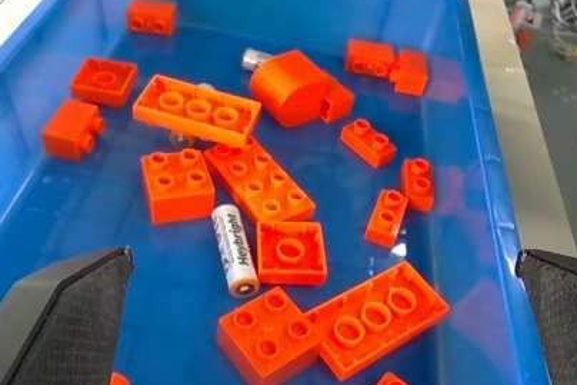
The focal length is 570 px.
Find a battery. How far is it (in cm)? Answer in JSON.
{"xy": [230, 249], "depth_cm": 25.1}
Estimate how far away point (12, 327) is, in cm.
6.8
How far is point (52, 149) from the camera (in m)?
0.287
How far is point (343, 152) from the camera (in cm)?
31.9
